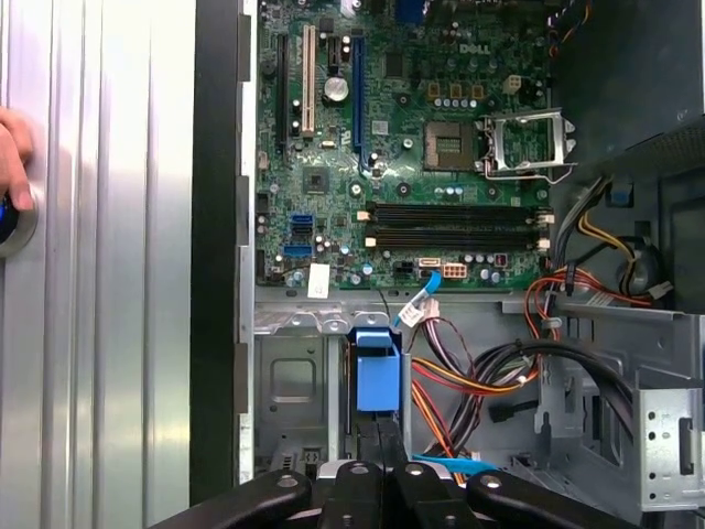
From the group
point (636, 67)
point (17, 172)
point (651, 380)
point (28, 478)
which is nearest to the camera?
point (651, 380)

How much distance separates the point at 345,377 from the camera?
0.215 metres

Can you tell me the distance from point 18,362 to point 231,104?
306 mm

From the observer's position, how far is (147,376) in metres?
0.359

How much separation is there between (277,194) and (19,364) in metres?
0.251

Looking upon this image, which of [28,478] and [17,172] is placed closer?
[17,172]

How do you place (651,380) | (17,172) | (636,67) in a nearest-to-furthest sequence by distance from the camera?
(651,380), (636,67), (17,172)

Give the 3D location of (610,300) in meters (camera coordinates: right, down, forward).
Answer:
(0.200, 0.023, 0.334)

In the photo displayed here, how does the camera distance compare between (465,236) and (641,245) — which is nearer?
(465,236)

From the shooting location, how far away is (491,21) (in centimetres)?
36.6

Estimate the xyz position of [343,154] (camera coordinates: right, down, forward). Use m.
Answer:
(-0.008, -0.094, 0.355)

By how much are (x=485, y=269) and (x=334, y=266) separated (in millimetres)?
122

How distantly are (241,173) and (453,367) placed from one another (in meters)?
0.217

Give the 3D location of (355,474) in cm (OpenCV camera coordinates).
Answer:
(0.1, 5.3, 11.2)

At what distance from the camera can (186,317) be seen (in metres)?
0.362

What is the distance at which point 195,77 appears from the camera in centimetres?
19.3

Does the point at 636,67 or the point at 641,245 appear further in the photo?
the point at 641,245

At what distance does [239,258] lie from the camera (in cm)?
19.8

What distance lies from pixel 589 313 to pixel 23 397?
1.455 ft

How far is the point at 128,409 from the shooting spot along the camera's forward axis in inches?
14.04

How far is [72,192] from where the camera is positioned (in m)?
0.356

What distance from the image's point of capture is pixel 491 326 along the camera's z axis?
370mm

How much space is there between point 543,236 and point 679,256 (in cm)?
12.3
